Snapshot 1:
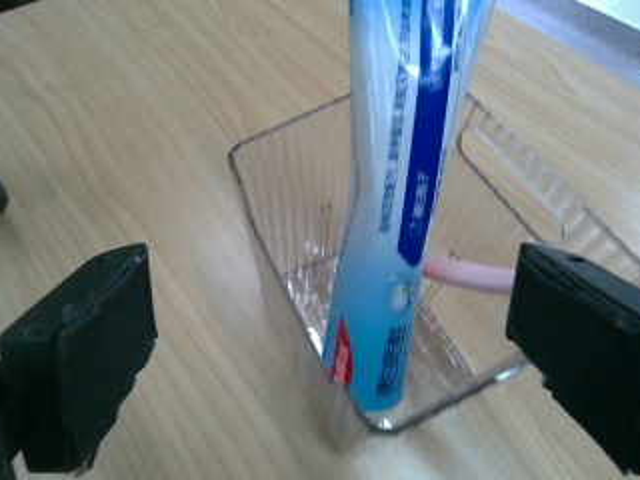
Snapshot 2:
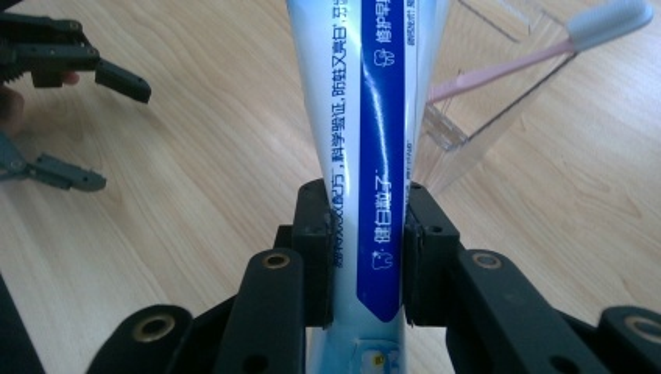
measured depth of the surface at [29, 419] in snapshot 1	6.0 centimeters
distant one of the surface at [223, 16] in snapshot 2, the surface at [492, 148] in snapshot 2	the surface at [223, 16] in snapshot 2
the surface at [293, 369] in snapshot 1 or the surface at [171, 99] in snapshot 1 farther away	the surface at [171, 99] in snapshot 1
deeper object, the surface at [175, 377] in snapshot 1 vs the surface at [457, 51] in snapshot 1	the surface at [175, 377] in snapshot 1
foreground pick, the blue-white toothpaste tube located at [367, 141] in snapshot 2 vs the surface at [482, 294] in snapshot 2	the surface at [482, 294] in snapshot 2
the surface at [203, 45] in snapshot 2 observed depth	33.7 centimeters
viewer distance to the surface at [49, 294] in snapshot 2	25.0 centimeters
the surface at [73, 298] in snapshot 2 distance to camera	24.8 centimeters
